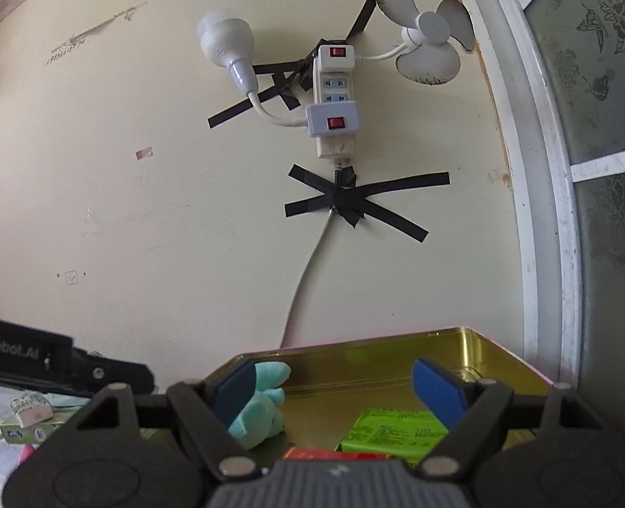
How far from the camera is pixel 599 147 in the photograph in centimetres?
29.5

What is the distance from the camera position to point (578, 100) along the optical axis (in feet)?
1.02

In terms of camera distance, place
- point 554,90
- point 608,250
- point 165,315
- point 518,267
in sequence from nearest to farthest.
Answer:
point 608,250
point 554,90
point 518,267
point 165,315

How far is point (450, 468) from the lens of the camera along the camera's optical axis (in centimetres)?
4.9

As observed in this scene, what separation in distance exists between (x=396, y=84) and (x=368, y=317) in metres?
0.35

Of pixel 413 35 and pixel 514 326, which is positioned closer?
pixel 413 35

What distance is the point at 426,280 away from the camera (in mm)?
469

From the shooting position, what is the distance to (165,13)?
497 millimetres

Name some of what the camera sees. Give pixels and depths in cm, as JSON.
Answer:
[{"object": "taped power strip", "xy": [333, 100], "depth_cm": 43.6}, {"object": "plush toy", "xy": [261, 405], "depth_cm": 29.3}, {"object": "tin", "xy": [376, 350], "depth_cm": 42.3}]

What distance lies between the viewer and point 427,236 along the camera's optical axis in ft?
1.54

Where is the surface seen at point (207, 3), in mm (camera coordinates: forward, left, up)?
(490, 199, 461)

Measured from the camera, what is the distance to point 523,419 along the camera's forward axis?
0.07 meters

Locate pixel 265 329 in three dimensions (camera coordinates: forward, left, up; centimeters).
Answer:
(48.9, 6.9, -10.9)

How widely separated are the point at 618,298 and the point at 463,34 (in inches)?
14.50

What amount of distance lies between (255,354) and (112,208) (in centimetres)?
34.3

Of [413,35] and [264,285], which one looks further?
[264,285]

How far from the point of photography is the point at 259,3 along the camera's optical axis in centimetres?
48.2

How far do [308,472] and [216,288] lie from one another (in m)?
0.47
